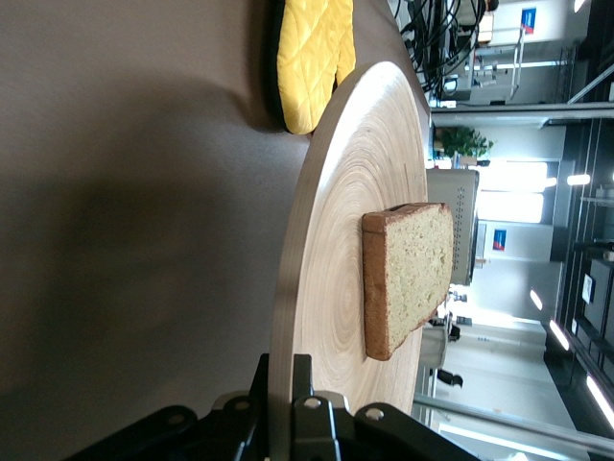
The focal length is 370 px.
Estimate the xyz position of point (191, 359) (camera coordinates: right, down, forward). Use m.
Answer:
(-0.075, 0.079, 0.235)

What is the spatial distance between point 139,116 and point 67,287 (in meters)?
0.09

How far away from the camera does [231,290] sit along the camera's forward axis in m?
0.27

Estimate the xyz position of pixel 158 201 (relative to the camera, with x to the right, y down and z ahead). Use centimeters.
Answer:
(-8.1, -1.8, 19.8)

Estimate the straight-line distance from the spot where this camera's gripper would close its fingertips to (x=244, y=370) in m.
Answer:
0.14

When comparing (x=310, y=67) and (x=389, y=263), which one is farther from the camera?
(x=310, y=67)

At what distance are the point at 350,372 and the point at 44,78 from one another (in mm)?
229

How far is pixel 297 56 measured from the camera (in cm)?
27.1

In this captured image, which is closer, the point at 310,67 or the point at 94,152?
the point at 94,152

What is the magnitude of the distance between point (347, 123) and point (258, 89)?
0.10 meters

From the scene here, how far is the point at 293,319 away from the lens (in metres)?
0.12

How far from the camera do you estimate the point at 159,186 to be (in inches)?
7.81

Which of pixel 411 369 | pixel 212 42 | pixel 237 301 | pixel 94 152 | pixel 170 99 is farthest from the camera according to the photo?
pixel 411 369

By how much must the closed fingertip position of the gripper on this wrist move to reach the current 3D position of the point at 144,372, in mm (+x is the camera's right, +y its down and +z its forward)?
(-79, 12, 35)

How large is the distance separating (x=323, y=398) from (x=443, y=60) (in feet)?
4.19

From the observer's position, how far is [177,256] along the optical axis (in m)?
0.21

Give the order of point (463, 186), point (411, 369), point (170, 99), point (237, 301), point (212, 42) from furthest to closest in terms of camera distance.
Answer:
point (463, 186)
point (411, 369)
point (237, 301)
point (212, 42)
point (170, 99)

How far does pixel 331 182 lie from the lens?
0.21m

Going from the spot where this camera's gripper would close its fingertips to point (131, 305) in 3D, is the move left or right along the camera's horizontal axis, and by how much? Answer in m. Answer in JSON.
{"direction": "left", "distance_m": 0.080}

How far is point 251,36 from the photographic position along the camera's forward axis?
0.27 metres

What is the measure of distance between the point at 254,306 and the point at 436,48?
3.537 ft

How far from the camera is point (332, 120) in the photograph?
151mm

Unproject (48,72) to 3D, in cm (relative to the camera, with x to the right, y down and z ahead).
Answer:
(-10.1, -6.2, 14.2)

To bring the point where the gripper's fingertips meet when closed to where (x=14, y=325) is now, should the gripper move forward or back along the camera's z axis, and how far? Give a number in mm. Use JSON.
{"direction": "back", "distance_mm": 27}

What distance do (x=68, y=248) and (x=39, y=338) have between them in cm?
3.7

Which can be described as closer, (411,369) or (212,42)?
(212,42)

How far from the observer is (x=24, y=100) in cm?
13.5
